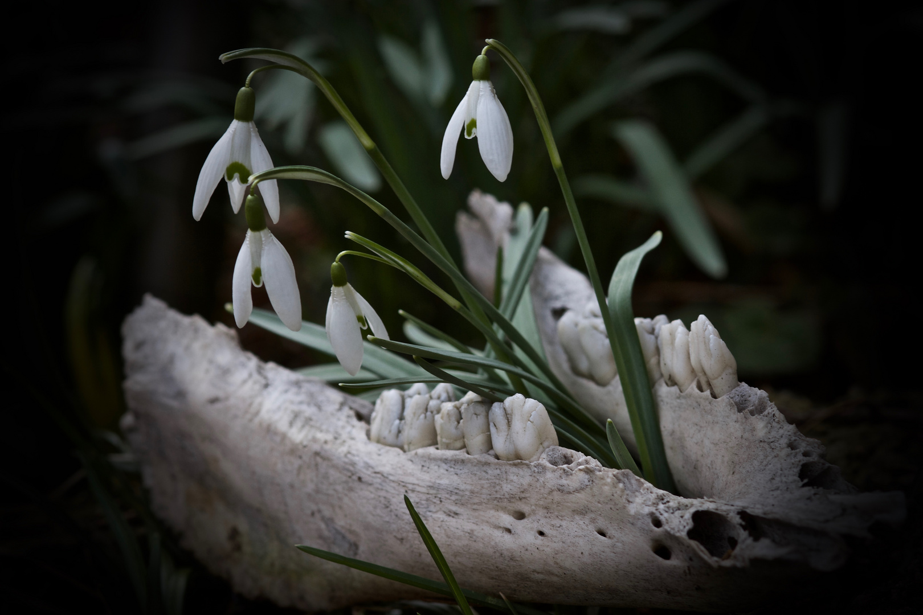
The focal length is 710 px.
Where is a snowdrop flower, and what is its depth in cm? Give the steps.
Position in the image: (237, 162)
Opposite edges: (233, 211), (251, 87)
Span in pixels = √((251 − 233)² + (211 − 87)²) = 125 px
True span ≈ 2.7 cm
Distance = focal length × true span / span in pixels = 710 × 2.7 / 125 = 15.3 cm
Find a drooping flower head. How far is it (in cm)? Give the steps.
Position in the image: (265, 270)
Opposite edges: (248, 196), (285, 326)
Span in pixels = √((285 − 248)² + (326 − 196)²) = 135 px
True span ≈ 2.8 cm
Distance = focal length × true span / span in pixels = 710 × 2.8 / 135 = 14.7 cm
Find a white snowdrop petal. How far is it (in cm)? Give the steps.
Position in the image: (281, 281)
Opposite edges: (266, 230), (294, 330)
Span in pixels = √((294 − 266)² + (330 − 230)²) = 104 px
True span ≈ 2.2 cm
Distance = focal length × true span / span in pixels = 710 × 2.2 / 104 = 15.0 cm
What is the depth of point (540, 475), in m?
0.17
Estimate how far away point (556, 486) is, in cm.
16.3
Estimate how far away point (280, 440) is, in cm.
20.6
